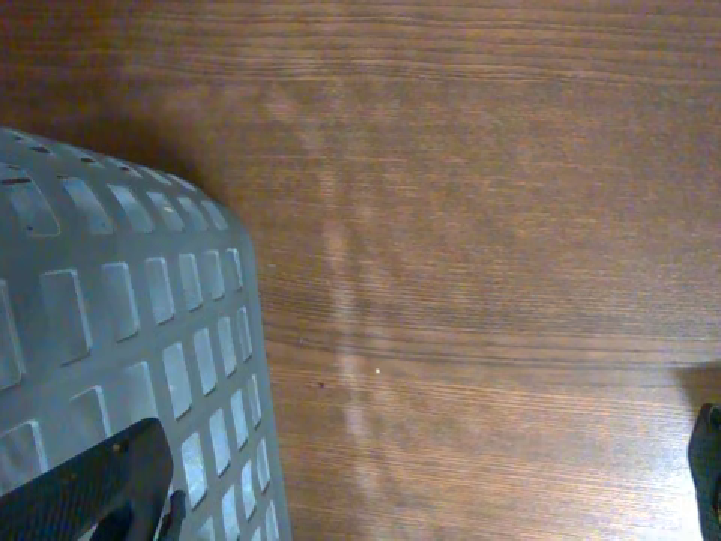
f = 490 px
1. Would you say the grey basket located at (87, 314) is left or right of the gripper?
left
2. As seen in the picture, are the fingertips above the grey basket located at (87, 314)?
no
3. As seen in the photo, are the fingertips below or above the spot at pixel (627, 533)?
above
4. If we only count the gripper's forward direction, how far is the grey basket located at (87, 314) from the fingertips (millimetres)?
52
